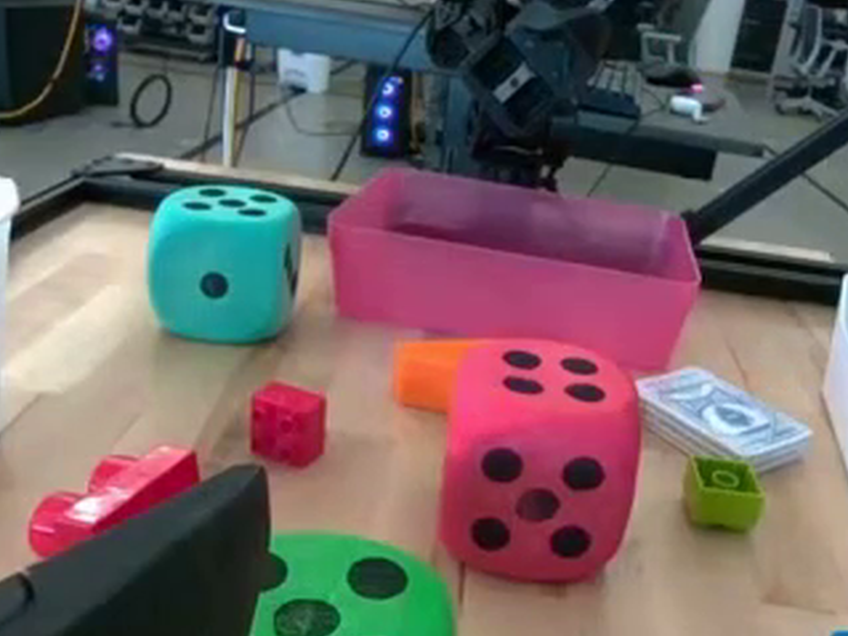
Does the red die at x=546, y=427 surpass 0.2 meters in width?
[A] No [B] Yes
[A] No
Which is closer to the camera if you compare the green die at x=721, y=485 and the pink bin?
[A] the green die [B] the pink bin
[A] the green die
i need the depth for the red die at x=546, y=427
[A] 0.34 meters [B] 0.19 meters
[A] 0.34 meters
